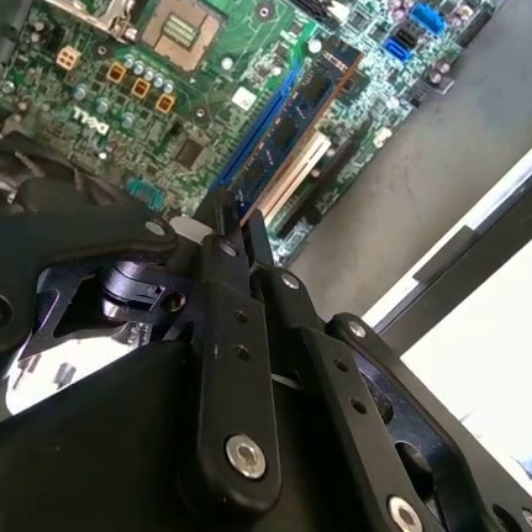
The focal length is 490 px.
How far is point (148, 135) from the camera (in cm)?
34.4
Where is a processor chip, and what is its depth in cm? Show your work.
Pixel: (183, 26)
Opposite edges: (154, 11), (209, 48)
Apparent span = sqrt((209 - 154)**2 + (48 - 11)**2) = 66 px
Actual span ~ 4.0 cm
Distance = focal length * actual span / apparent span = 490 * 4.0 / 66 = 29.7 cm
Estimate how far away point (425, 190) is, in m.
0.282
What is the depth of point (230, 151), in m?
0.348
